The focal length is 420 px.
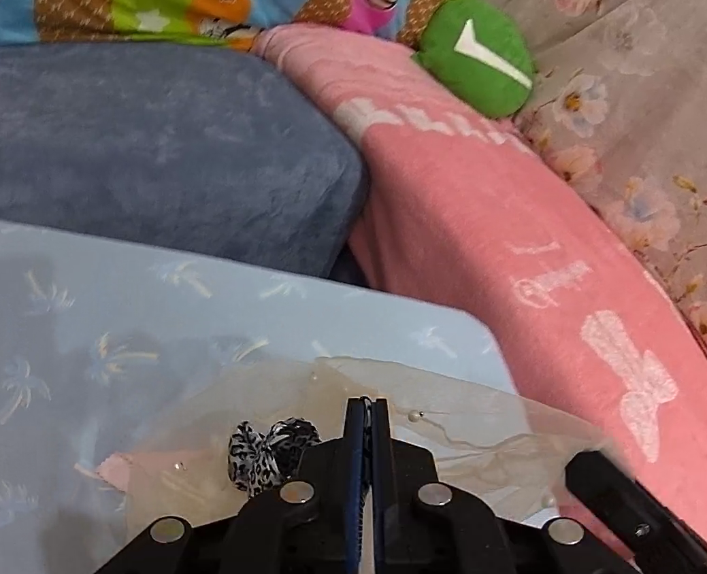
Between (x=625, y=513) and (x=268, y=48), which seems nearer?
(x=625, y=513)

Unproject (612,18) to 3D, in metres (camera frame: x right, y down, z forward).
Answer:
(0.651, -0.704, 0.758)

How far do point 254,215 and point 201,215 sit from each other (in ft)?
0.281

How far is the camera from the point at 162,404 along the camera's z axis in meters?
0.260

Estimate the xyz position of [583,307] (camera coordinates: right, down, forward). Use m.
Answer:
(0.343, 0.028, 0.559)

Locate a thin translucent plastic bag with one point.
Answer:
(472, 445)

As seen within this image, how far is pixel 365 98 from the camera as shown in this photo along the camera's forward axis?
26.38 inches

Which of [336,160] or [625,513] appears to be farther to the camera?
[336,160]

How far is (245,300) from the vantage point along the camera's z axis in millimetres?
350

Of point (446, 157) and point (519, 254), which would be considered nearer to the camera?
point (519, 254)

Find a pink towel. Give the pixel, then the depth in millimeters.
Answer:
(533, 268), 546 millimeters

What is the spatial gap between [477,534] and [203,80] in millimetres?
717

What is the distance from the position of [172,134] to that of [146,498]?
43.1 centimetres

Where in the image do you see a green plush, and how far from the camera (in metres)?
(475, 58), 0.948 metres

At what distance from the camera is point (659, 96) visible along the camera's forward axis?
0.742m

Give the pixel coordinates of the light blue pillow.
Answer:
(124,155)

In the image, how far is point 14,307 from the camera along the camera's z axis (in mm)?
242

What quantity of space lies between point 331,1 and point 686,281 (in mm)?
1069

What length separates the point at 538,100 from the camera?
3.327ft

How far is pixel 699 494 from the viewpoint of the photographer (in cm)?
42.0

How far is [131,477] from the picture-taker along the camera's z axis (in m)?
0.215

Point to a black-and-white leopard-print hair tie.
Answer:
[268,459]
